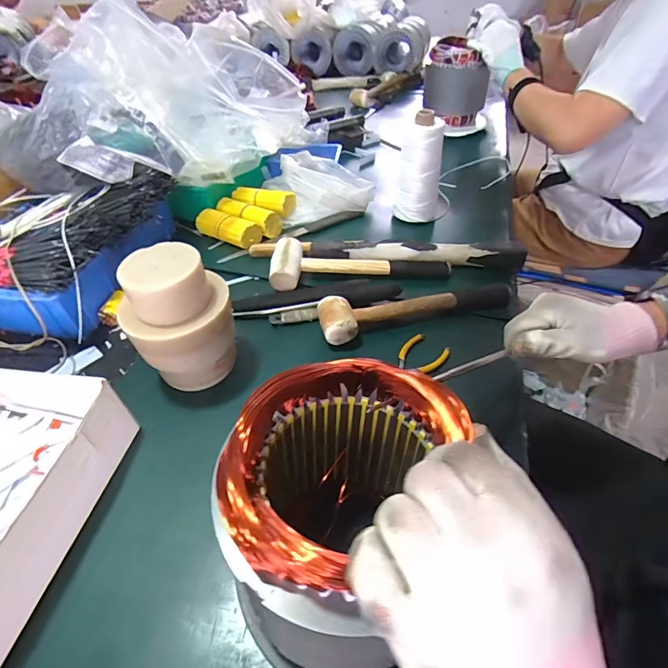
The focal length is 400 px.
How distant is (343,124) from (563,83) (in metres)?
0.854

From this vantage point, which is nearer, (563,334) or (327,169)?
(563,334)

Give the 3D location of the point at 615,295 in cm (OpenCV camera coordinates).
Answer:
(77.0, -10.5, 110.5)

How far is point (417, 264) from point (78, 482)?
1.605ft

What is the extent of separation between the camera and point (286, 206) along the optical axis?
28.42 inches

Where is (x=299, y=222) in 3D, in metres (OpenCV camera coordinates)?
(-0.064, -0.205, 0.739)

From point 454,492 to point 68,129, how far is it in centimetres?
65.7

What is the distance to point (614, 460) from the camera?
551mm

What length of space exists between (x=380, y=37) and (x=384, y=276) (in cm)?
143.4

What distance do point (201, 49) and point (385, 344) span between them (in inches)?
20.71

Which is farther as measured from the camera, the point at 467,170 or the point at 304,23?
the point at 304,23

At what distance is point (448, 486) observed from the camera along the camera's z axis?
0.170 meters

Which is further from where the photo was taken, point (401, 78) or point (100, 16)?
point (401, 78)

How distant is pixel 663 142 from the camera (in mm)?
886

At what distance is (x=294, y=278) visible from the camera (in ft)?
1.886

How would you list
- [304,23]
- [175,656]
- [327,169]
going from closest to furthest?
[175,656] → [327,169] → [304,23]

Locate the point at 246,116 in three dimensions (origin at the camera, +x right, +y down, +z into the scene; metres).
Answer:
(-0.154, -0.383, 0.709)

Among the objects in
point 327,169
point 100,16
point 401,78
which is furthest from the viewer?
point 401,78

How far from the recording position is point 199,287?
393mm

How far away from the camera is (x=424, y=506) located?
0.165m

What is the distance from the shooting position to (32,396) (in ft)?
1.409

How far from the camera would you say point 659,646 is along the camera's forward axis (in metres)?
0.382

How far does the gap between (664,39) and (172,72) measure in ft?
2.932
